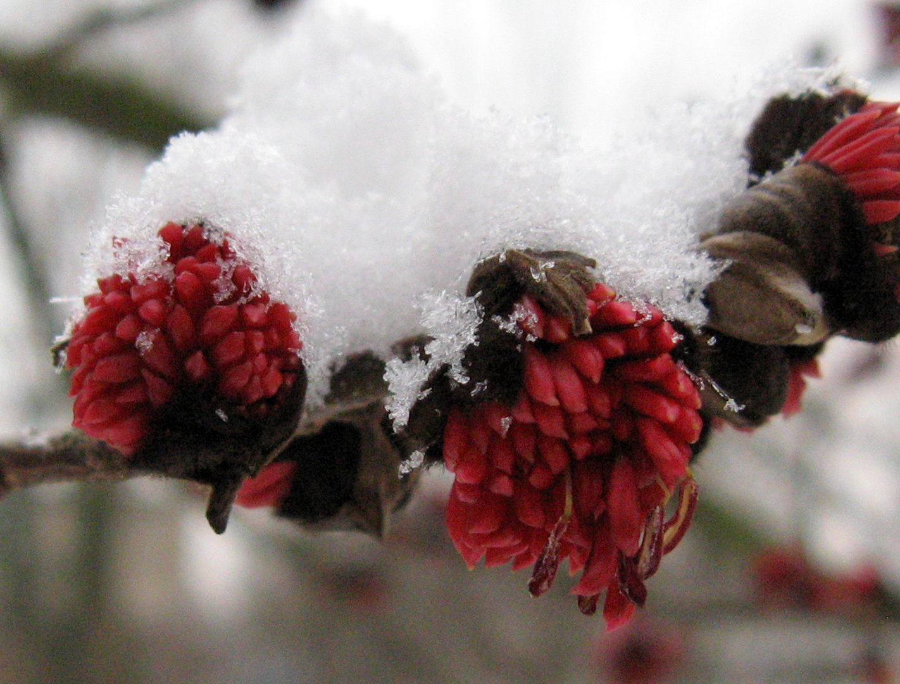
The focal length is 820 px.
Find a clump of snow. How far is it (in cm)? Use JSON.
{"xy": [425, 196], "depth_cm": 4.4}
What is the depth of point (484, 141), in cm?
4.3
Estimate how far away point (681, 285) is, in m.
0.038
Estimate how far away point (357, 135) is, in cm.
5.3
